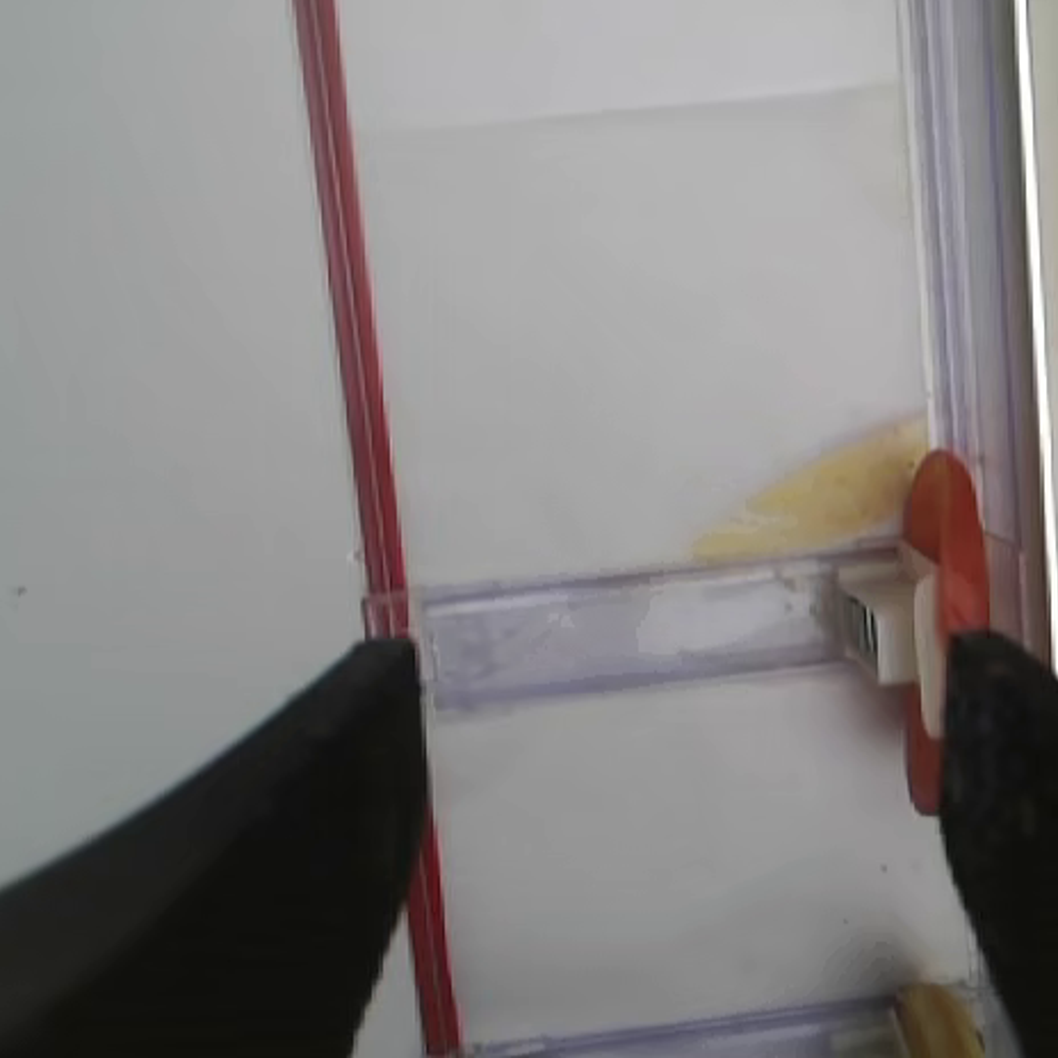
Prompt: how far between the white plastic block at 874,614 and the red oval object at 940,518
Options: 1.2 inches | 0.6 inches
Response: 1.2 inches

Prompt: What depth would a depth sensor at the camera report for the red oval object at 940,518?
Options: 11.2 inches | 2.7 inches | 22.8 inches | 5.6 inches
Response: 11.2 inches

